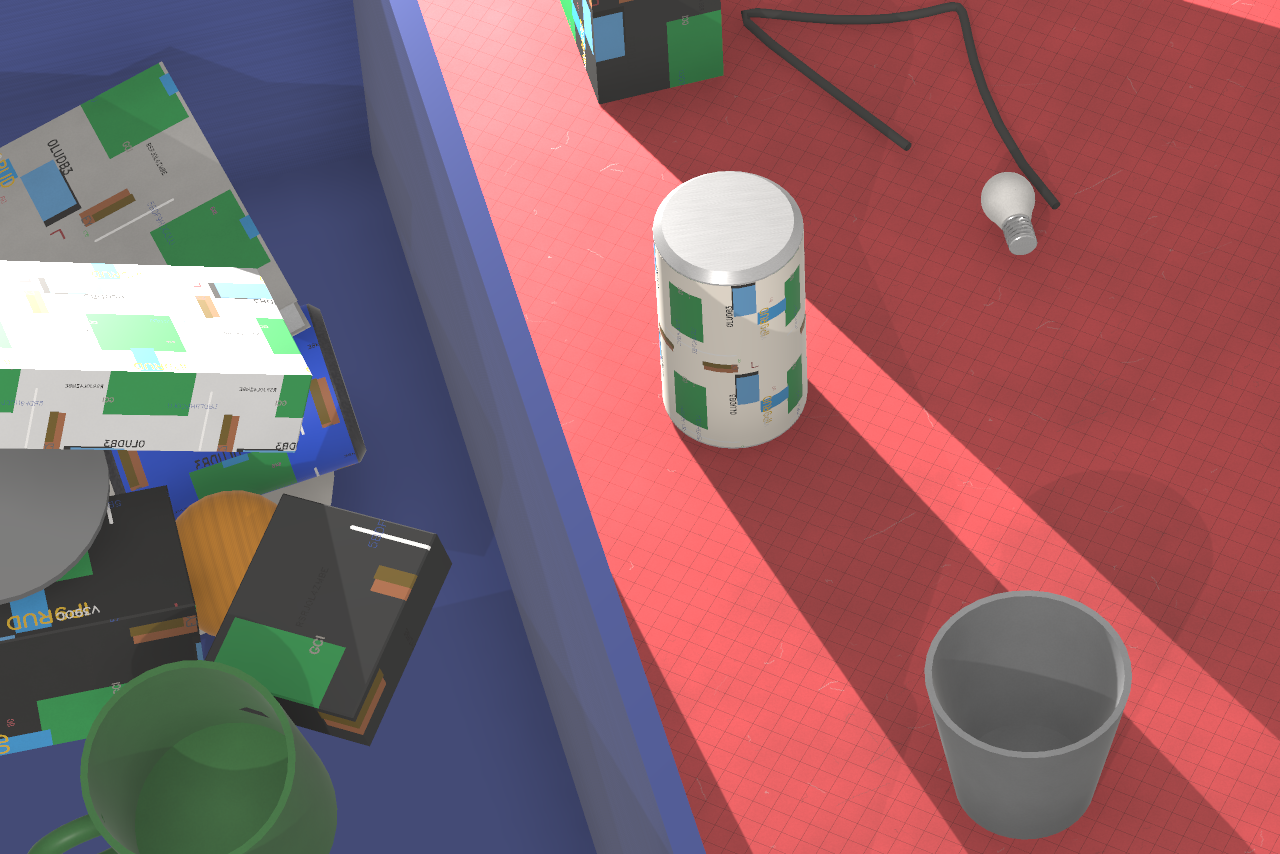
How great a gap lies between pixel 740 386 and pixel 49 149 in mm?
331

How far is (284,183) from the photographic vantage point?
2.328 metres

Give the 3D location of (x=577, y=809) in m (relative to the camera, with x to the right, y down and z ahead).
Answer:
(-0.027, 0.163, 2.096)

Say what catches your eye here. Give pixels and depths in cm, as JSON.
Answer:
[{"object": "bulb", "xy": [1011, 209], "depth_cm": 227.6}]

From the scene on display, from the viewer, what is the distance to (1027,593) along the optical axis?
6.772ft

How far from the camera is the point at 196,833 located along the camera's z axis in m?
2.004

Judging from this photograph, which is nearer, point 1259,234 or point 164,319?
point 164,319

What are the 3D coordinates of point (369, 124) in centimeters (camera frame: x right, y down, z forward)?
(-12.8, -14.3, 231.7)

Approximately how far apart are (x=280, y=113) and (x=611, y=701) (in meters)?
0.499

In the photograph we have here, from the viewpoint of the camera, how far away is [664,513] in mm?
2198

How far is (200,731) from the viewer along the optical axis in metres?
2.019

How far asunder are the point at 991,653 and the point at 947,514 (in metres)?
0.124

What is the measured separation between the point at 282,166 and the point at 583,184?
0.143 m

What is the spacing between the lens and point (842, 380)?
2.242m

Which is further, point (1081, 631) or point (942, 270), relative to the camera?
point (942, 270)

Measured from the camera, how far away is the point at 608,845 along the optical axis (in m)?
2.030

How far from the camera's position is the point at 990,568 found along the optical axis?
2.171m

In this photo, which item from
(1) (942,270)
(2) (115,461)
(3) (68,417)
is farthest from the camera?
(1) (942,270)
